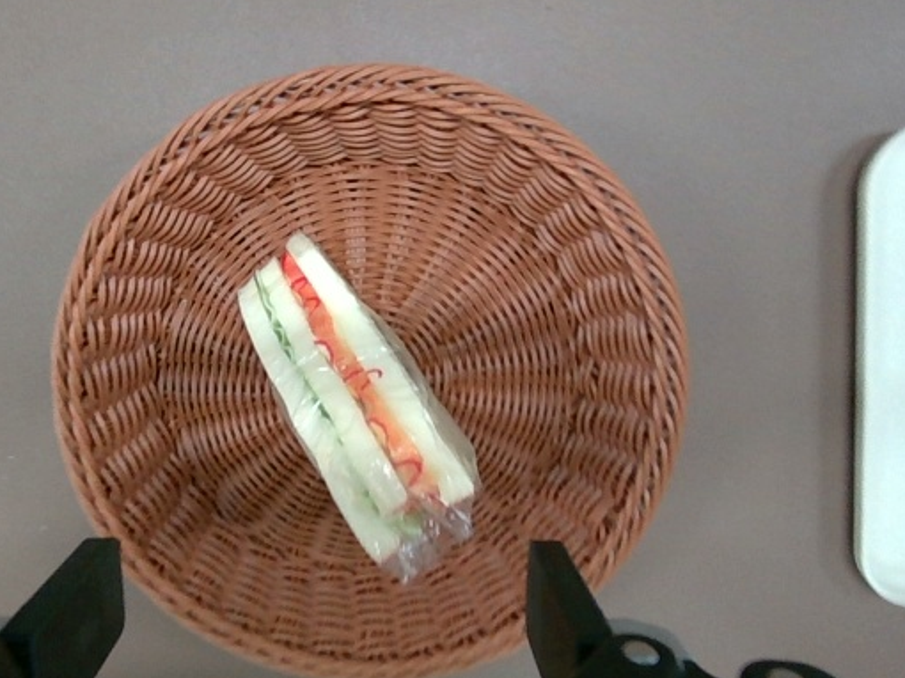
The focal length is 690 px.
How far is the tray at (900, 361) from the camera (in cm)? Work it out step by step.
True size ≈ 25.9 cm
Edges: (897, 132), (897, 604)
Size in the image = 604 - 132 = 472 px
Distance = focal length · true size / size in the image = 690 · 25.9 / 472 = 37.9 cm
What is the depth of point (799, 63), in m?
0.346
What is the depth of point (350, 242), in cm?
34.6
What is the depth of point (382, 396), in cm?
27.0
